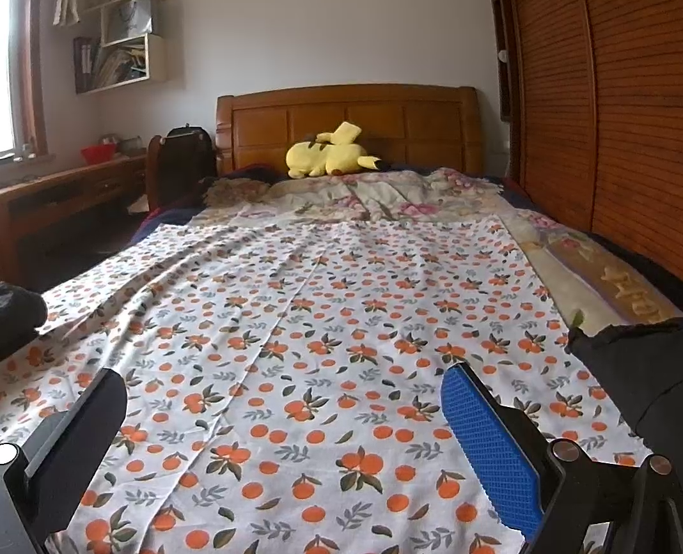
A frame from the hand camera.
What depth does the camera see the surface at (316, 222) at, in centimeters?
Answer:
137cm
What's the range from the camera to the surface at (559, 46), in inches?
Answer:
44in
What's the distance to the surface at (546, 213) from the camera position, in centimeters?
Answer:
148cm
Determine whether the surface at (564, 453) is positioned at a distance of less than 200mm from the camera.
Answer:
yes
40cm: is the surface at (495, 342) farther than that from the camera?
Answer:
yes
